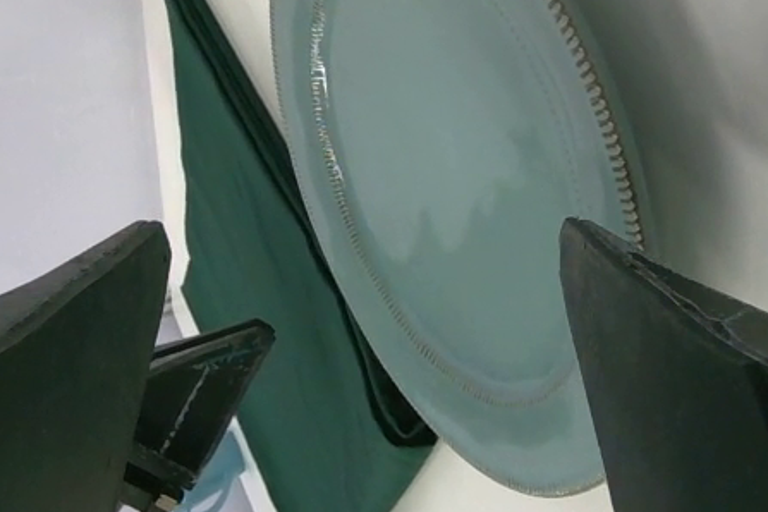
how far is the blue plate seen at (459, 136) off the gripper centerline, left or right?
right 3.1 centimetres
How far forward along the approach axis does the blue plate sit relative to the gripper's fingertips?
about 7.4 centimetres
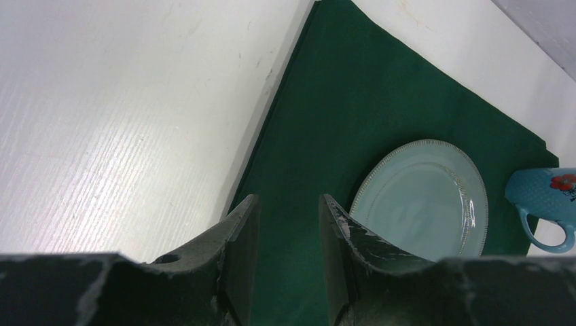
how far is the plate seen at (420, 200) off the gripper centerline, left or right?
right 16.2 centimetres
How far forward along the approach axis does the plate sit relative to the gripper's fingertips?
about 11.5 centimetres
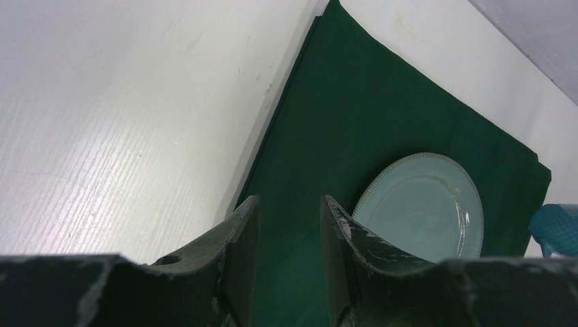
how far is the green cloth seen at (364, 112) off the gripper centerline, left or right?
right 8.3 centimetres
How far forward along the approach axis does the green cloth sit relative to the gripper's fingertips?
about 17.7 centimetres
